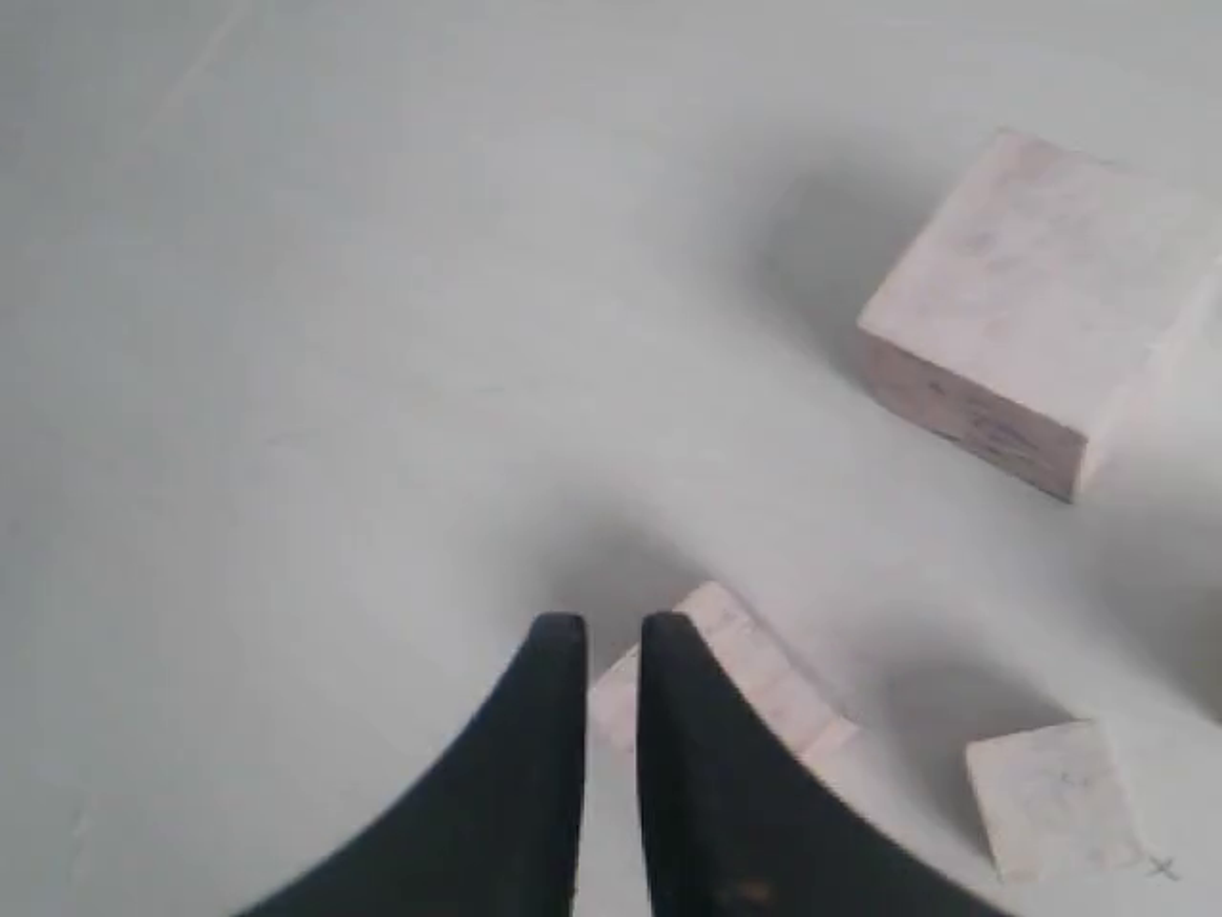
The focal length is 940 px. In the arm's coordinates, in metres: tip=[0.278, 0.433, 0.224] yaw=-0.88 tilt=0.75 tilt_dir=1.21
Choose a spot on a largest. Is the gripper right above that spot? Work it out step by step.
Largest: pixel (1041, 335)
Spot straight below the gripper: (879, 686)
Offset right in the picture ≈ 0.061 m
Offset up in the picture ≈ 0.101 m
Picture right, in the arm's axes = (cos(yaw), sin(yaw)) = (cos(-0.88), sin(-0.88)) = (0.637, -0.771)
Picture up, in the arm's axes = (-sin(yaw), cos(yaw)) = (0.771, 0.637)
Move = offset right * picture right + offset up * picture up = 0.061 * (0.637, -0.771) + 0.101 * (0.771, 0.637) = (0.117, 0.017) m
New position = tip + move = (0.278, 0.433) + (0.117, 0.017) = (0.395, 0.450) m
Distance to move = sqrt(0.117^2 + 0.017^2) = 0.118 m
Lined up (within 0.02 m)? 0.118 >= 0.02, so no
